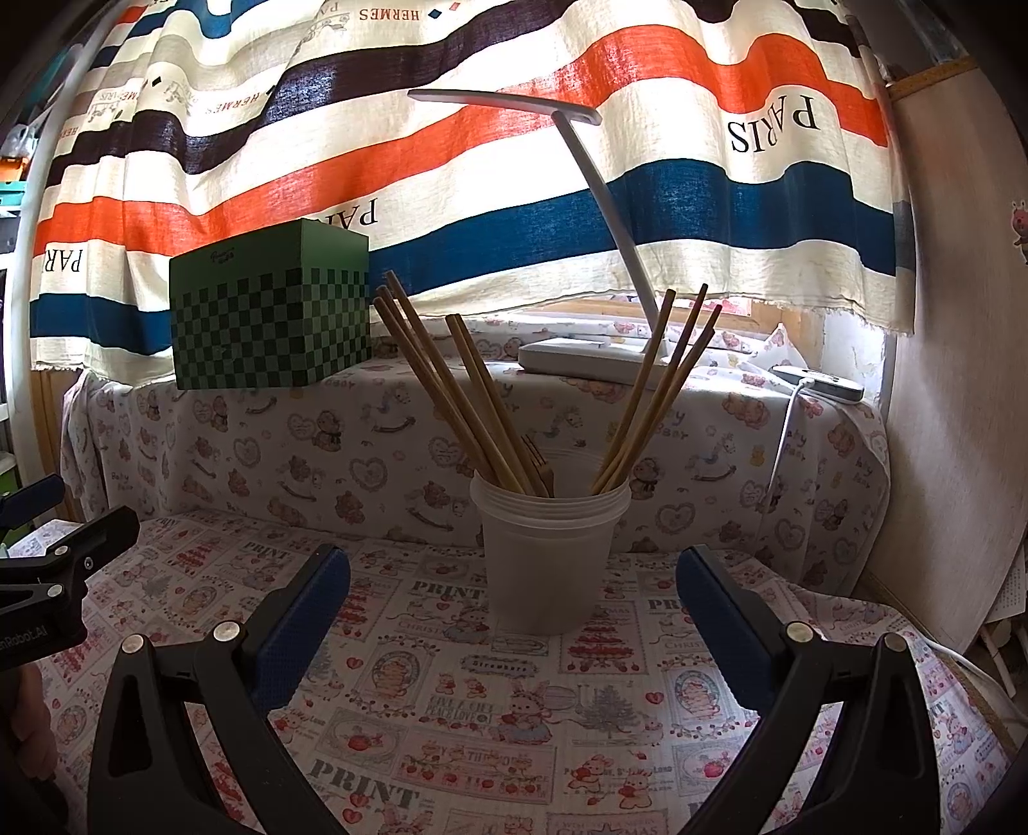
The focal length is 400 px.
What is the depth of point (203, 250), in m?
0.238
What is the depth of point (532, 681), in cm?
19.4
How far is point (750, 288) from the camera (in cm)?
29.1
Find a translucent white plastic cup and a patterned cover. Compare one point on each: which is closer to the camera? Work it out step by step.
Translucent white plastic cup: at (547, 549), depth ≈ 20.7 cm
Patterned cover: at (351, 453), depth ≈ 31.6 cm
Comparison: 20.7 < 31.6
Closer to the camera: translucent white plastic cup
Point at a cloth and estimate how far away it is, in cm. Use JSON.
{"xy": [426, 720], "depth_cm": 16.2}
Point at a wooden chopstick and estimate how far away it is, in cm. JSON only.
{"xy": [512, 444], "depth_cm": 27.2}
